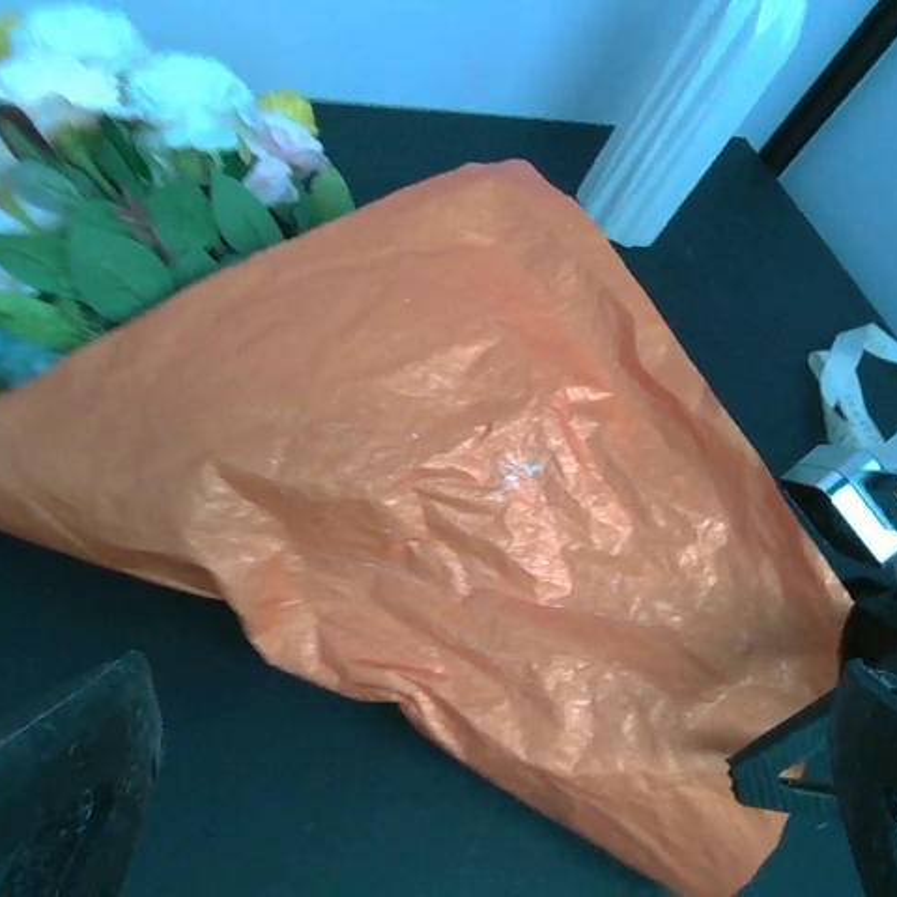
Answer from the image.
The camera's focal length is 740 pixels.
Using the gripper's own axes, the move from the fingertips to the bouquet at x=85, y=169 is 18.7 cm left, 4.6 cm up and 27.4 cm forward.
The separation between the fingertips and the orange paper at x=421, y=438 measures 20.4 cm.
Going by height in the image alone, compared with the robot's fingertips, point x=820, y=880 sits lower.
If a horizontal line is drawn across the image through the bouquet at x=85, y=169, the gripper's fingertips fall below it.
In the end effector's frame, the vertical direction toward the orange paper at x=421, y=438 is down.
